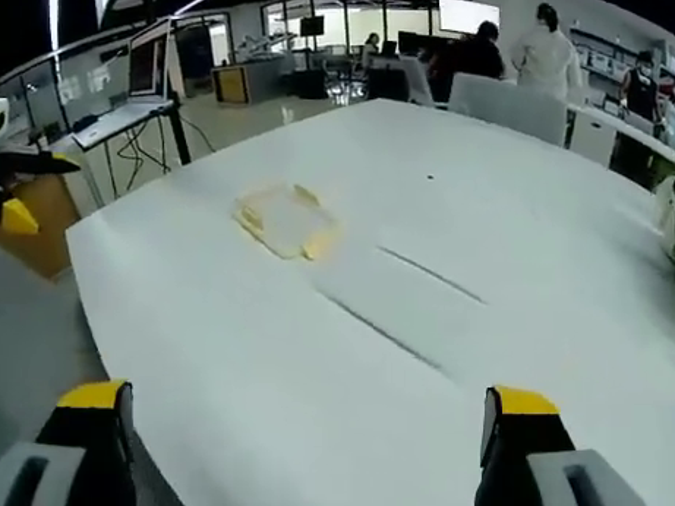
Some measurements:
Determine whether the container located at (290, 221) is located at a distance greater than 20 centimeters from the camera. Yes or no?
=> Yes
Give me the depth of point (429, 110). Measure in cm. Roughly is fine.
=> About 104 centimeters
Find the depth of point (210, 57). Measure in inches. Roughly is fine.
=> About 193 inches
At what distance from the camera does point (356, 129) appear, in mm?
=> About 808 millimeters
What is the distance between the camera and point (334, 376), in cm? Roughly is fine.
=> About 26 centimeters
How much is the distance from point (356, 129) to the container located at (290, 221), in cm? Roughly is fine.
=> About 48 centimeters
